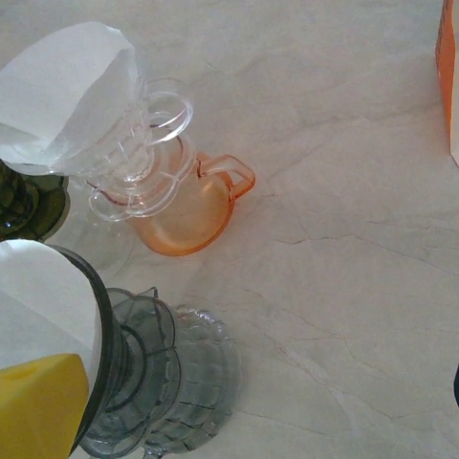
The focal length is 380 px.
Query: Under 11 inches from my fingertips to the gray dripper at pixel (x=131, y=382)? Yes or no? If it isn't there, say "absent".
Result: Yes.
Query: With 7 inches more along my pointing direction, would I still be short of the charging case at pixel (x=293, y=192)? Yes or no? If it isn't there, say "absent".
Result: absent
